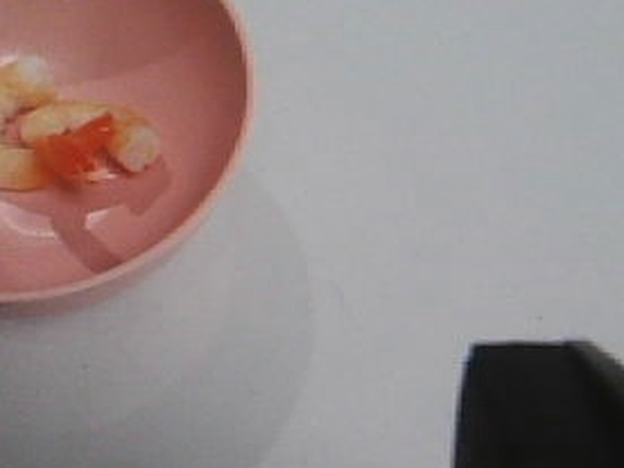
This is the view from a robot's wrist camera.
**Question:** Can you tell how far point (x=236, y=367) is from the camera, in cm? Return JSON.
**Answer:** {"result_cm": 33.8}

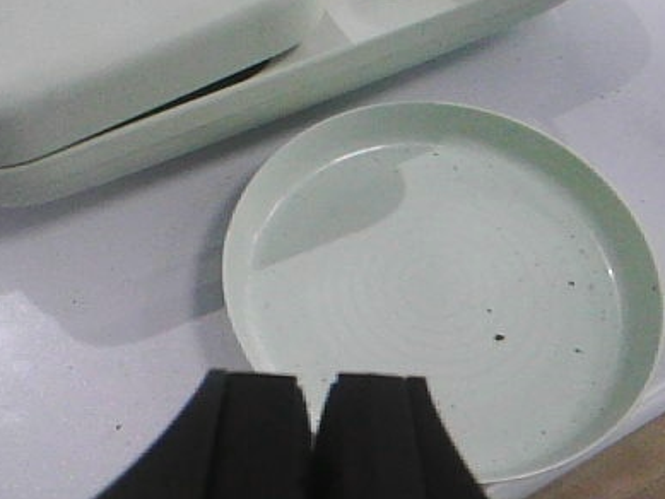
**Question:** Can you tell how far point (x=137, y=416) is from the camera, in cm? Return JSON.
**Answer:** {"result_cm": 33.2}

